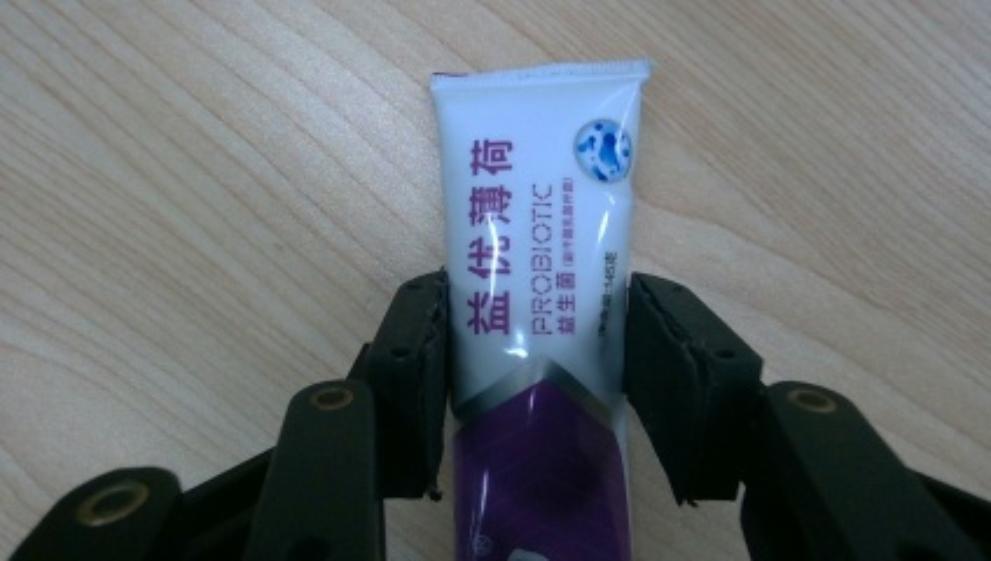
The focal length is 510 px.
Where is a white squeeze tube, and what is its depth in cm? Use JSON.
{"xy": [538, 122], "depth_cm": 9.8}
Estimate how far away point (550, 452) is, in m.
0.078
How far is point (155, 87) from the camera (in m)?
0.115
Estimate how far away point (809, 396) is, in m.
0.066
